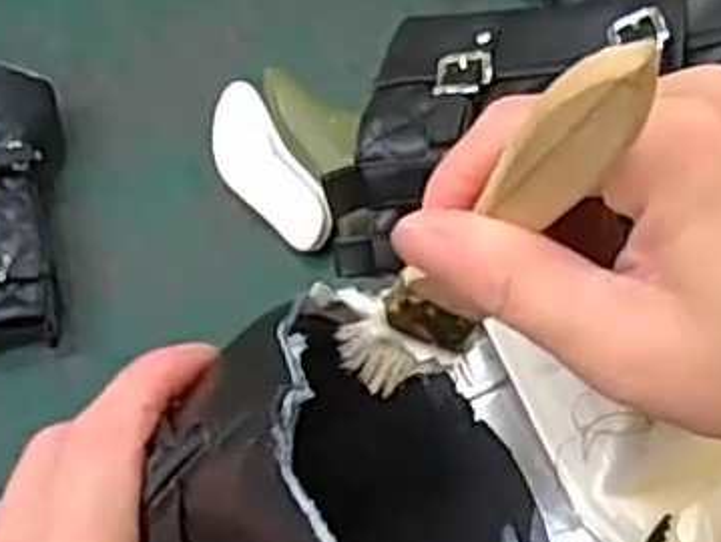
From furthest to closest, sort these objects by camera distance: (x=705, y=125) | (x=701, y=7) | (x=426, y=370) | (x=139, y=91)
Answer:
(x=139, y=91) → (x=701, y=7) → (x=426, y=370) → (x=705, y=125)

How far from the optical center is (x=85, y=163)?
2.503 feet

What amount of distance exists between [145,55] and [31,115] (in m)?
0.10

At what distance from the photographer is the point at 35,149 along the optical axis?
2.353 feet

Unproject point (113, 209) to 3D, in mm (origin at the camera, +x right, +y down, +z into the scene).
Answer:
(-156, -40, 741)

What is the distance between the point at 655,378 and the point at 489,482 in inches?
2.53

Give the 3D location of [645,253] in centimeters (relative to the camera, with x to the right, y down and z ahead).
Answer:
(5.7, -0.3, 21.8)

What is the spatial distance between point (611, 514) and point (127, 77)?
1.526ft

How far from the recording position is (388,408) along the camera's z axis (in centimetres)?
29.6

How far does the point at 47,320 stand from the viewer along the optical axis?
67.0 centimetres

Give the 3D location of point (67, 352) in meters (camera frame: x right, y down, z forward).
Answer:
(-0.170, 0.047, 0.689)

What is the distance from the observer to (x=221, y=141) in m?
0.74

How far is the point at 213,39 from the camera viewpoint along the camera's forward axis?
2.625 ft

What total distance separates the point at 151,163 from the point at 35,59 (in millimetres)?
130

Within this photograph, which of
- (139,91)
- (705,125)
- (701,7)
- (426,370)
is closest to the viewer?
(705,125)

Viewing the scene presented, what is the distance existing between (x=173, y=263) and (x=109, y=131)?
0.397 ft

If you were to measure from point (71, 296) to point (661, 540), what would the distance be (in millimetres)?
392

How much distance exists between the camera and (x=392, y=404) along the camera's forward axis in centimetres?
29.6

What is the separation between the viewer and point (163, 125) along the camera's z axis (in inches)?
30.23

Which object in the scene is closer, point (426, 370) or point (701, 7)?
point (426, 370)

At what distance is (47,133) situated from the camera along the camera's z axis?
739mm

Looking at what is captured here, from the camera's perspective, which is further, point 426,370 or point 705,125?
point 426,370
